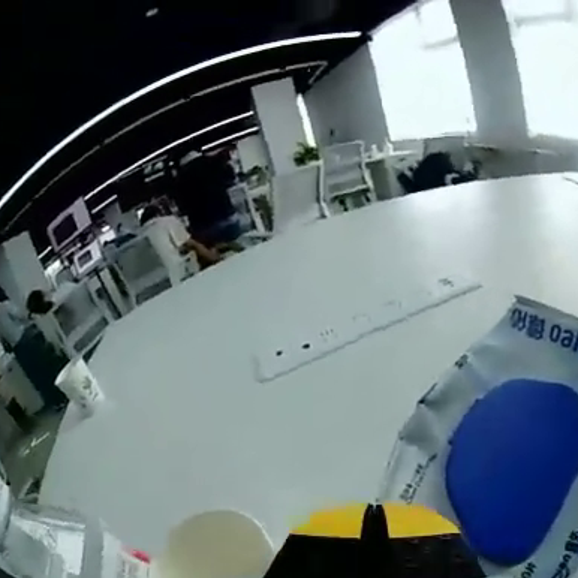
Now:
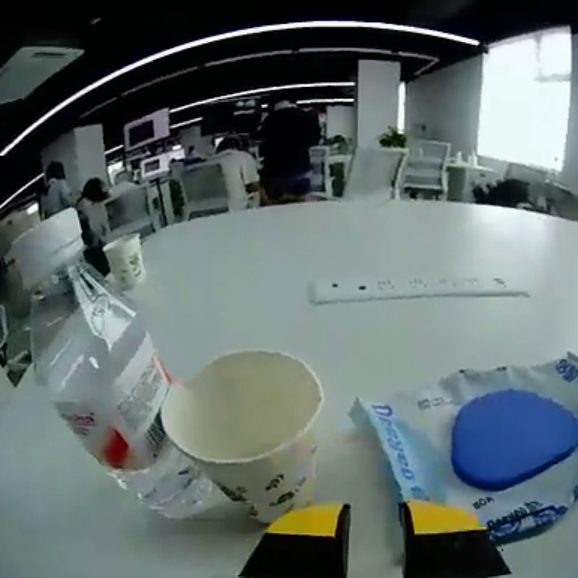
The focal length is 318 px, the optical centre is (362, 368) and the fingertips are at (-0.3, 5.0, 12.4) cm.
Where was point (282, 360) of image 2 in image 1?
[229, 513]
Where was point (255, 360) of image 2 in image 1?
[206, 522]
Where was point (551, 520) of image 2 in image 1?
out of view
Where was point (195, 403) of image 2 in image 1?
[176, 573]
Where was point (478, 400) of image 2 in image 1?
[458, 433]
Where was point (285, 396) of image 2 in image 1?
[248, 543]
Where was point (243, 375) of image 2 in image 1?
[204, 533]
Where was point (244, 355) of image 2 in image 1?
[197, 519]
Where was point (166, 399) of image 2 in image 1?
out of view
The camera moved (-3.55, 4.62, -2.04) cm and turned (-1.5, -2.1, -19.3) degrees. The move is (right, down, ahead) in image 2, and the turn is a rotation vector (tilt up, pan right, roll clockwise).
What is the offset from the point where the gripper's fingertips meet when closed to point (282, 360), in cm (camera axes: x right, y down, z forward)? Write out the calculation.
Same point in image 1: (229, 513)
Lens distortion: too large to triangulate
Depth ≈ 15.2 cm
Right of the camera = (x - centre x) * depth / focal length = (282 - 362) * 15.2 / 318 = -3.8 cm
Down from the camera = (y - centre y) * depth / focal length = (360 - 368) * 15.2 / 318 = -0.4 cm
From the fingertips = (right, down, depth) - fingertips = (-3.8, -0.4, 15.2) - (-0.3, 5.0, 12.4) = (-3.5, -5.4, 2.8) cm
Would the fingertips close on that exact spot? no
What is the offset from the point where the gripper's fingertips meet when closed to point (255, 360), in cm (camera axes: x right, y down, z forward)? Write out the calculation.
Same point in image 1: (206, 522)
Lens distortion: too large to triangulate
Depth ≈ 15.5 cm
Right of the camera ≈ -5.5 cm
Down from the camera ≈ -0.4 cm
From the fingertips = (right, down, depth) - fingertips = (-5.5, -0.4, 15.5) - (-0.3, 5.0, 12.4) = (-5.2, -5.4, 3.1) cm
Would the fingertips close on that exact spot? no
